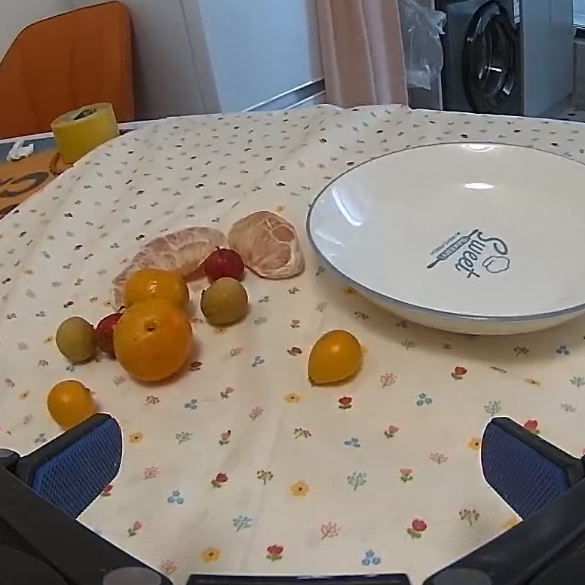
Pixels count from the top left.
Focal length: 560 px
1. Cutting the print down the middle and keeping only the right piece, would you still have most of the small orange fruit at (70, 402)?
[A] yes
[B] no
B
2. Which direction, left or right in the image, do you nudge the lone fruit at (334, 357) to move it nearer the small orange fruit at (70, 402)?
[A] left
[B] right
A
